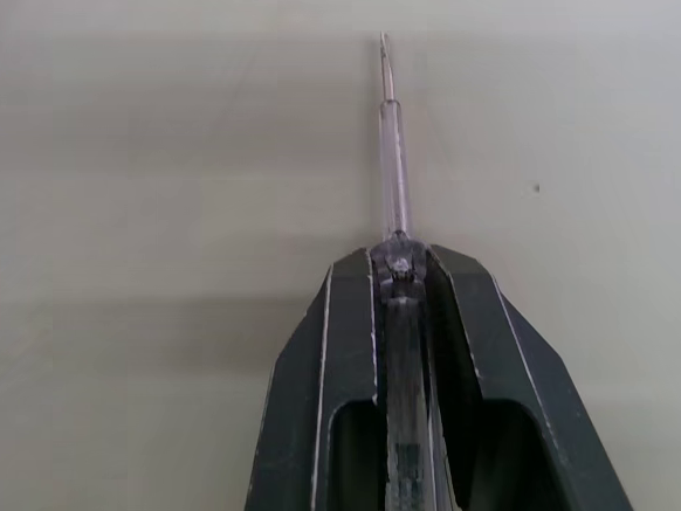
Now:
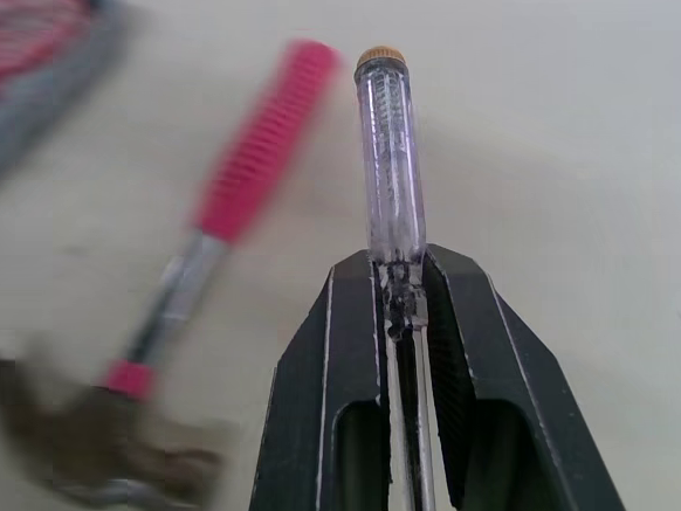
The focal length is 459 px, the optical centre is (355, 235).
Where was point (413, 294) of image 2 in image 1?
moved
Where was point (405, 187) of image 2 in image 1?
moved
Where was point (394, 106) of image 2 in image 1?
moved
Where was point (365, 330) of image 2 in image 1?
on the gripper
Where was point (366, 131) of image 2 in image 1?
moved
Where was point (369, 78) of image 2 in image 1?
moved
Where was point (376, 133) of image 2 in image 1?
moved
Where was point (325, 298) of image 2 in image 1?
on the gripper
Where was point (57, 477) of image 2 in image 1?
out of view
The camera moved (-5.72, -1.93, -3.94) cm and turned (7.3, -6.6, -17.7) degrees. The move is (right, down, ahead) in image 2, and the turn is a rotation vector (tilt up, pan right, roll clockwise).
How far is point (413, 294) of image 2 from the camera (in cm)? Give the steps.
In image 1: it moved, so can't triangulate
Depth ≈ 8.7 cm
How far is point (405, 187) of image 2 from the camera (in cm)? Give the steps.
In image 1: it moved, so can't triangulate
Depth ≈ 9.7 cm
